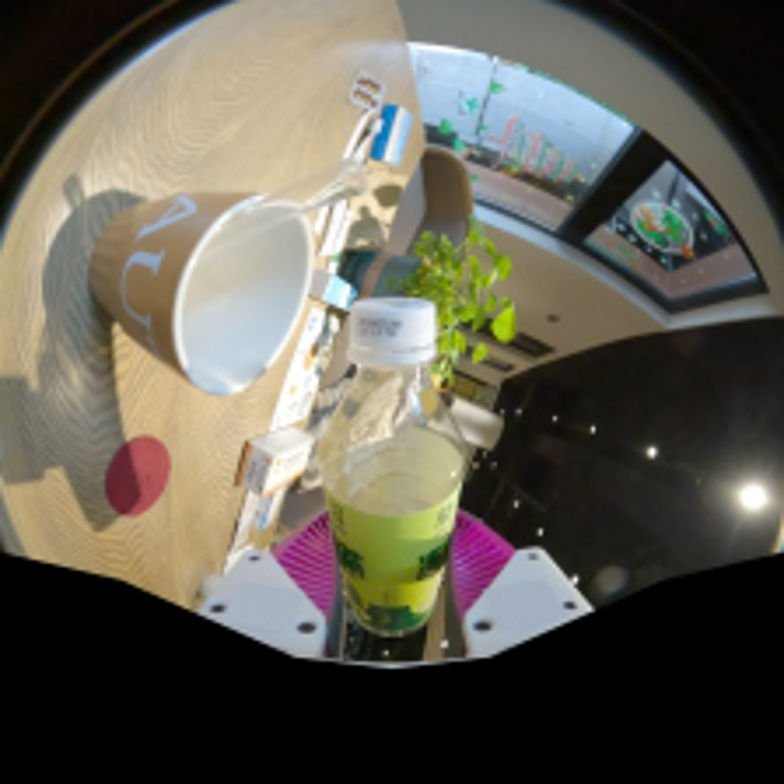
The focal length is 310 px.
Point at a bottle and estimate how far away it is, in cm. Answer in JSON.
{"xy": [393, 460], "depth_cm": 9.1}
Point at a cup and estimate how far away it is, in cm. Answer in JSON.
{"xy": [166, 257], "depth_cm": 7.3}
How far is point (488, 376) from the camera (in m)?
6.121
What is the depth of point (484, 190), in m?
1.427
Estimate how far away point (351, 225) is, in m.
0.416
